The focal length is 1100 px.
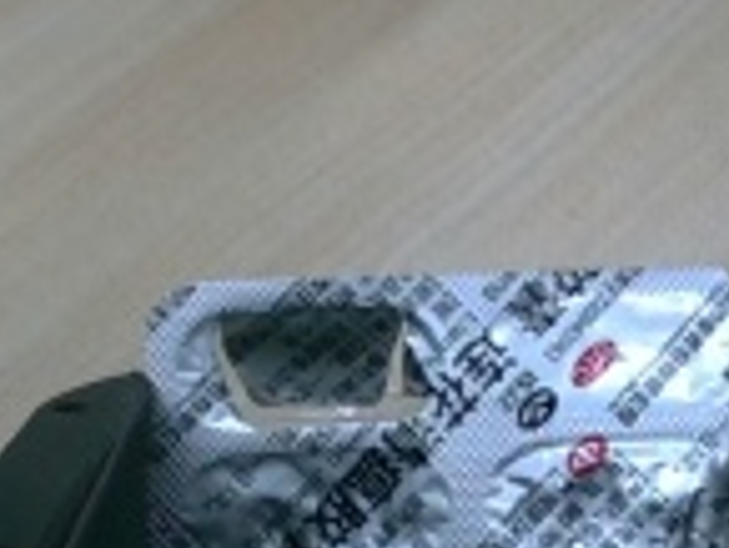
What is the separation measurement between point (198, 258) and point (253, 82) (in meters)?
0.03

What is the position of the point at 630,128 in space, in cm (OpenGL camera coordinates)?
(3.7, 2.0, -15.4)

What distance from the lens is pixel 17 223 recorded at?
5.77 inches

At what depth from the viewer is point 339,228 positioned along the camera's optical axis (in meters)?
0.14

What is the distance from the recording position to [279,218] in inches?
5.75

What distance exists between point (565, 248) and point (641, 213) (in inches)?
0.47

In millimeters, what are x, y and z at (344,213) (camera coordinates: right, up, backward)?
(-3, 8, -147)

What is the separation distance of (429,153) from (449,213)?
0.035ft

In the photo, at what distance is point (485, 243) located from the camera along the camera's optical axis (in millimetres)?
143

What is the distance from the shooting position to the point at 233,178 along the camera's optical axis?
0.493 ft

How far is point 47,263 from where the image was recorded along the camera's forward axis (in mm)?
143

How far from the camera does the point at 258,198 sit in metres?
0.15

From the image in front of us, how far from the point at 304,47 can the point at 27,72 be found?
40mm

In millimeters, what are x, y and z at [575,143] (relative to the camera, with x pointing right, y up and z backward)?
(29, 18, -152)

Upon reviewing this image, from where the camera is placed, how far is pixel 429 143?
0.502 ft

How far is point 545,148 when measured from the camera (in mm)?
152
